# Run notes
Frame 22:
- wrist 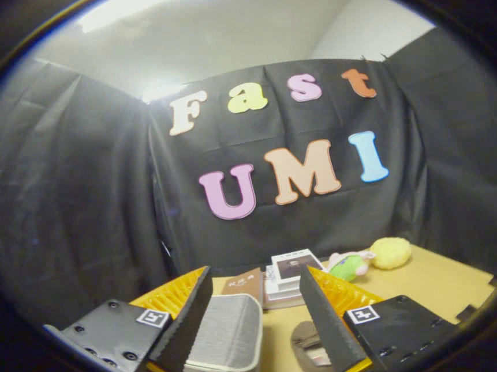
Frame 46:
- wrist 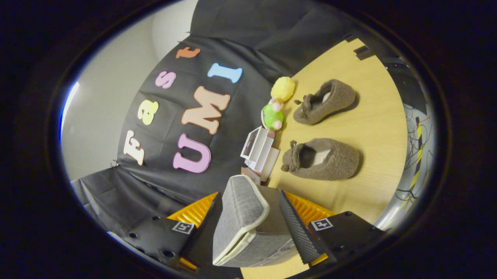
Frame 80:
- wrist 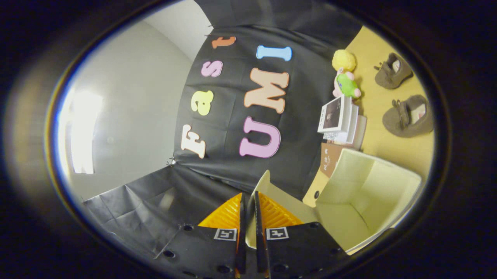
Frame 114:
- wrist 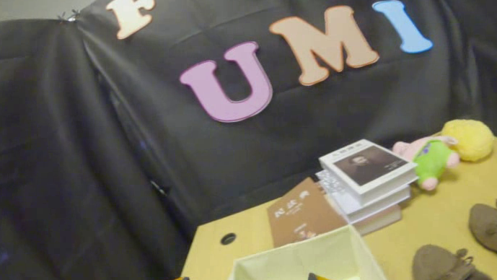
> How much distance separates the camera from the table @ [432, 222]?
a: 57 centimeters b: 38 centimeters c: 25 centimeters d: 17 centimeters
b
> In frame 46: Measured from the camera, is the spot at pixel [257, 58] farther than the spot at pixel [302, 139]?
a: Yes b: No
a
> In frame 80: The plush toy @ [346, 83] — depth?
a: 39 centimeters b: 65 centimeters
a
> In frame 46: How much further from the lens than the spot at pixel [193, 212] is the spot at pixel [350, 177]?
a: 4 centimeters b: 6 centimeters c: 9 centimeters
c
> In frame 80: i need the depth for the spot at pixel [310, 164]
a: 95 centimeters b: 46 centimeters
a
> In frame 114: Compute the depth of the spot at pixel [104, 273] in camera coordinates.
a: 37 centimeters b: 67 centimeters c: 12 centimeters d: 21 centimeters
b
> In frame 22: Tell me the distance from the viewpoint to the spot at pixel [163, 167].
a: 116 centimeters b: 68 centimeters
a
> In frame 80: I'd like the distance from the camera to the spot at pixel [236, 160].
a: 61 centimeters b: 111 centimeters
b
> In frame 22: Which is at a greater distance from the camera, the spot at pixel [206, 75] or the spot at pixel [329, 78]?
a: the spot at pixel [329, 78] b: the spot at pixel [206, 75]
b
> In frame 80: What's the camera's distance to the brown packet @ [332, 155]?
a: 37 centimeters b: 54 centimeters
b
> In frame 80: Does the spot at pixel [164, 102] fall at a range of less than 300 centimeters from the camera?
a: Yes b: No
a
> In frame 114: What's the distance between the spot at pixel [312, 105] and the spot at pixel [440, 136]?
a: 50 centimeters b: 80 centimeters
a
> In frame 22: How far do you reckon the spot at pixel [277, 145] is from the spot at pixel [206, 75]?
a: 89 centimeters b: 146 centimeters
a
